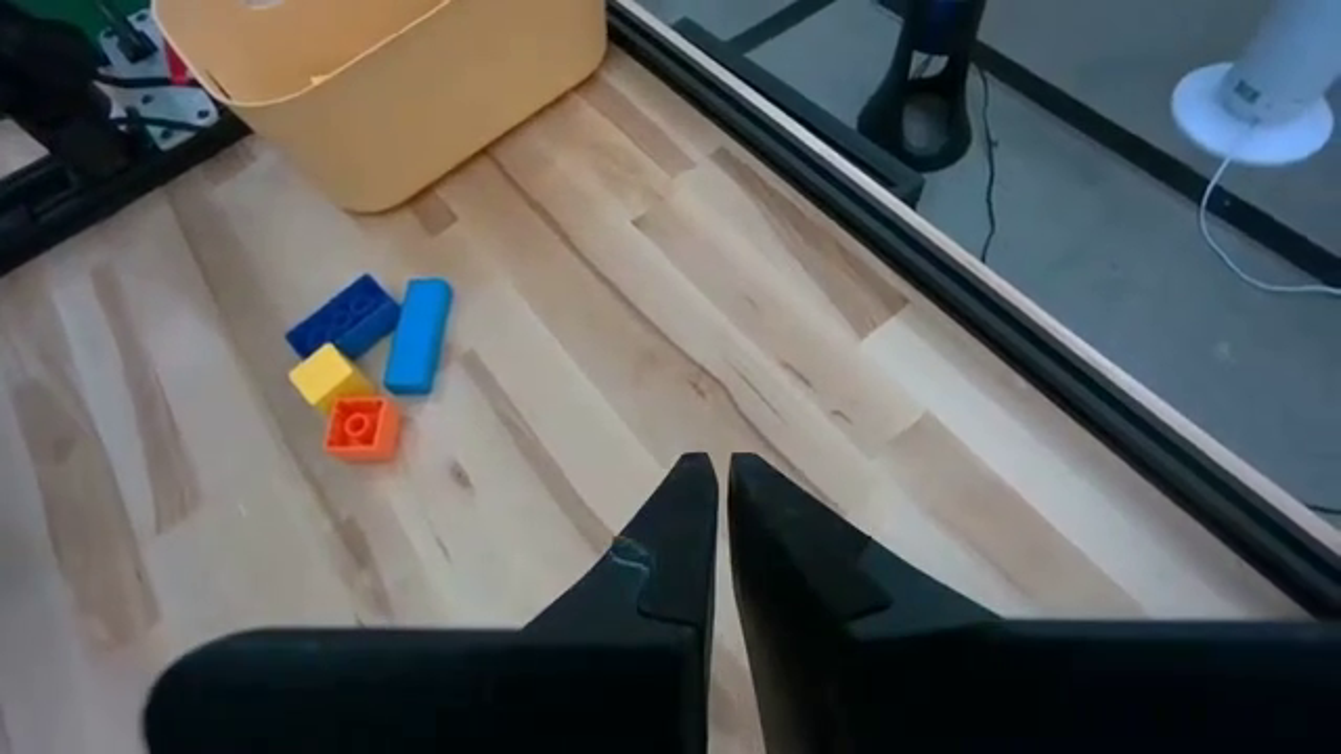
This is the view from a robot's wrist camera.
width of the orange cube near (x=361, y=430) ... 39 mm.
